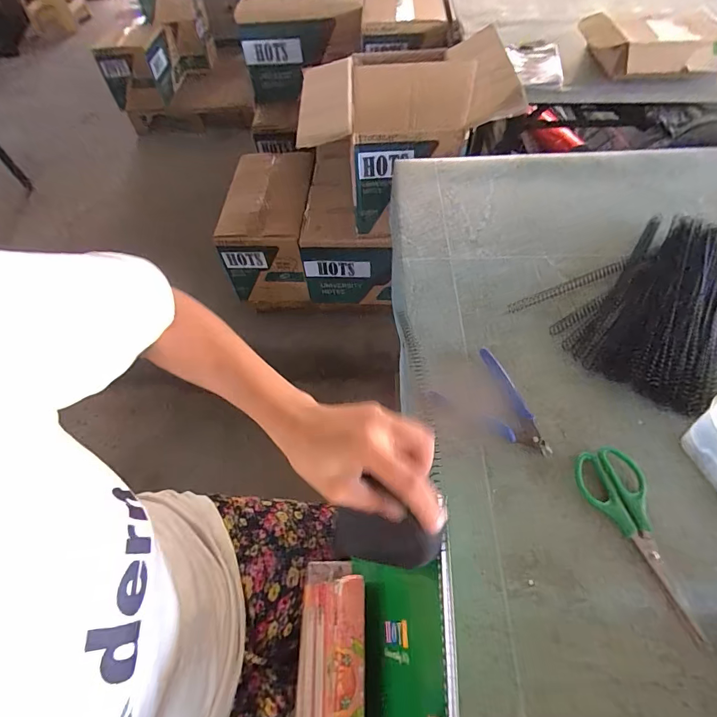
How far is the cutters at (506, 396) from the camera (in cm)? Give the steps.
Endpoints: (479, 358), (551, 452)
Physical span ≈ 12.0 cm
Apparent span = √((551 - 479)² + (452 - 358)²) = 118 px
Focal length ≈ 400 px
Depth = focal length · physical span / apparent span = 400 · 12.0 / 118 = 40.7 cm
